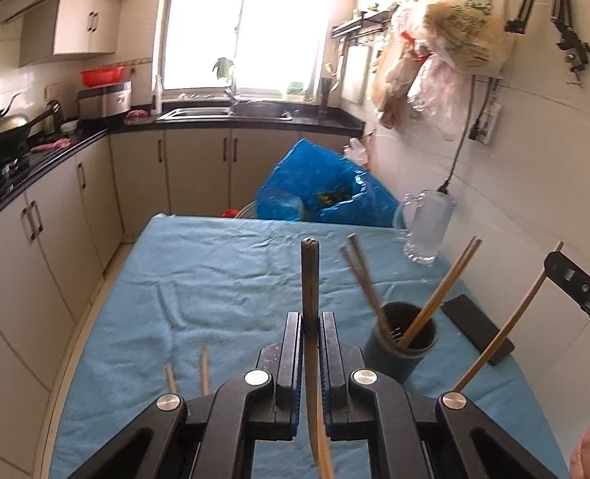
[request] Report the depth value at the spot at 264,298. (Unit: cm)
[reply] It's about 46.7 centimetres away.
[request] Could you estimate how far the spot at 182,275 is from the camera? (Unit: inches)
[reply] The spot at 182,275 sits about 19.1 inches away.
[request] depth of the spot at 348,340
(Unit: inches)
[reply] I'd estimate 16.1 inches.
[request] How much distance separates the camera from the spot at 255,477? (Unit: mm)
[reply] I'd estimate 225 millimetres.
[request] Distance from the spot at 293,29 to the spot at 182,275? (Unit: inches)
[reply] Approximately 76.4 inches.
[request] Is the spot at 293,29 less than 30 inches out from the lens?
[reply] no
